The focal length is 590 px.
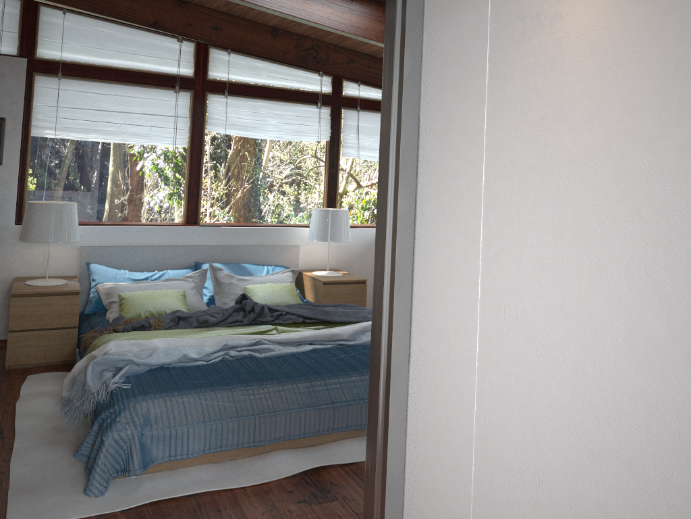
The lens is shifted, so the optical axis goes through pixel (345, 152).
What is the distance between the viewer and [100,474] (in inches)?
96.6

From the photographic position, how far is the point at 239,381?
303cm

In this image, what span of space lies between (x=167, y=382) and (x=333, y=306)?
160 centimetres

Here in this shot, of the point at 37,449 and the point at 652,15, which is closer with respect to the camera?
the point at 652,15

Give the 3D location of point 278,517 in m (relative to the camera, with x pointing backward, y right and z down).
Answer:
(-2.36, -0.27, 1.46)

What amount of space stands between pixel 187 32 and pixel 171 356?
3.08m

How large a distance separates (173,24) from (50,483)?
375cm

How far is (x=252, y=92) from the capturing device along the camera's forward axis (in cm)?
551

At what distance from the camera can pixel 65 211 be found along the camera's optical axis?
13.9ft

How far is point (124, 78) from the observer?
500 cm

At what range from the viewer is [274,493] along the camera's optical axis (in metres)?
2.53

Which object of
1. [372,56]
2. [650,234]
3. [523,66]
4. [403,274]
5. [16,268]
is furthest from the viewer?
[372,56]

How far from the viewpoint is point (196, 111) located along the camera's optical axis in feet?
17.3

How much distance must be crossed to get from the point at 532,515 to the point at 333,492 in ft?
6.03

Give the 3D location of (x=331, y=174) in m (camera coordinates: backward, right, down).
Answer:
(-5.86, -0.14, 0.21)

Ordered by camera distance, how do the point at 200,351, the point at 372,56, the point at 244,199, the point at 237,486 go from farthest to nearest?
the point at 372,56 > the point at 244,199 > the point at 200,351 > the point at 237,486

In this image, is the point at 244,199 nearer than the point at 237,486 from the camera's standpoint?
No

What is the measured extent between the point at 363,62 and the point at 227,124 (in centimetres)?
161

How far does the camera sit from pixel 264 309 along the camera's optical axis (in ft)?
12.9

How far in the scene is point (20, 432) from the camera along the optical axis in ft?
9.67

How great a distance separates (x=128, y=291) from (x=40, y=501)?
6.61 feet

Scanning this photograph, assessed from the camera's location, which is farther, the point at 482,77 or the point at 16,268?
the point at 16,268

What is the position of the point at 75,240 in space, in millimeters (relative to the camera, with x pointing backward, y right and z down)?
(-4297, -1968, 644)
